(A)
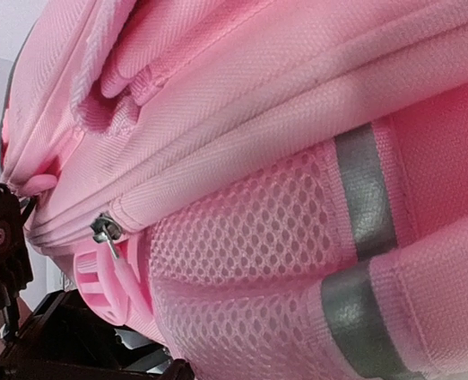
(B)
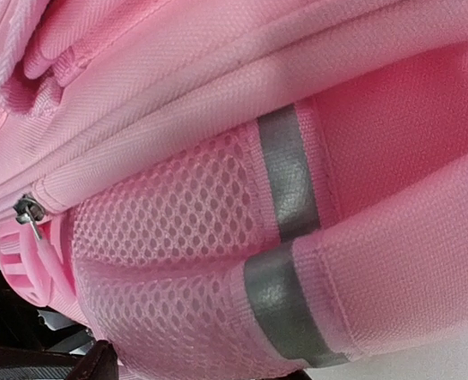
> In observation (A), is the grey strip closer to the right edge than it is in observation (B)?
Yes.
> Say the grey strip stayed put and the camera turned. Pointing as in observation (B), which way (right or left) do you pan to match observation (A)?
Left.
